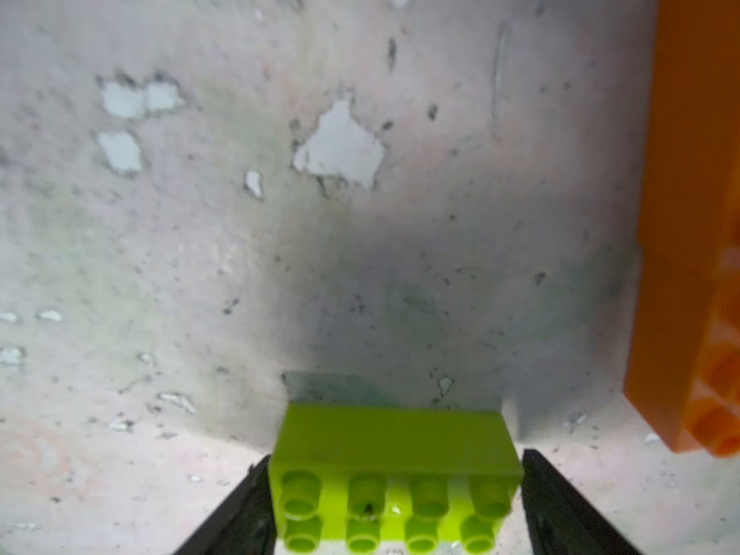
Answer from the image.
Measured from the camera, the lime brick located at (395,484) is 7.6 cm away.
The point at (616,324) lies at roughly 7.6 cm from the camera.
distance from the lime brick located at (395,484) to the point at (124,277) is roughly 7.8 cm
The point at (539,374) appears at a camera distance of 8.3 cm.
